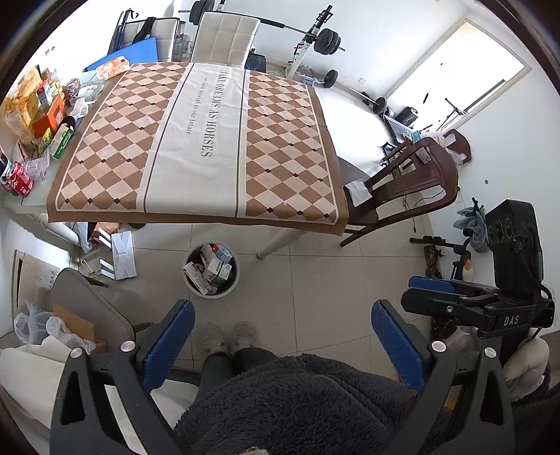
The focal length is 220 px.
Camera distance of the spot at (193, 125)? Answer in centimetres. Use a full sentence.
=> The scene depth at the spot at (193, 125) is 52.4 cm.
Let me know whether the spot at (354, 329) is farther from the camera than 300 cm. Return a boolean.
=> False
I want to know how far the spot at (316, 311) is from the camera. Answer in centimetres. Use a full sentence.
=> The spot at (316, 311) appears at a camera distance of 123.5 cm.
How distant is the spot at (224, 115) from the spot at (354, 329)? Answer in centimetres. Use a full sentence.
=> The spot at (354, 329) and the spot at (224, 115) are 137.9 cm apart.
Where along the depth axis is the spot at (334, 123), counting from the camera? Answer in centimetres. Use a full sentence.
=> From the lens, the spot at (334, 123) is about 194.8 cm away.
Identify the one closer to the camera: the spot at (176, 117) or the spot at (310, 155). Use a full sentence.
=> Measured from the camera, the closer of the spot at (176, 117) and the spot at (310, 155) is the spot at (176, 117).
Compute the depth of the spot at (224, 115) in camera coordinates. Answer in centimetres. Use a full sentence.
=> The camera's distance to the spot at (224, 115) comes out to 57.6 cm.
Find the distance between the spot at (334, 123) and the spot at (176, 117). Answer in centimetres. Use a full sentence.
=> As the crow flies, the spot at (334, 123) to the spot at (176, 117) is 185.2 cm.
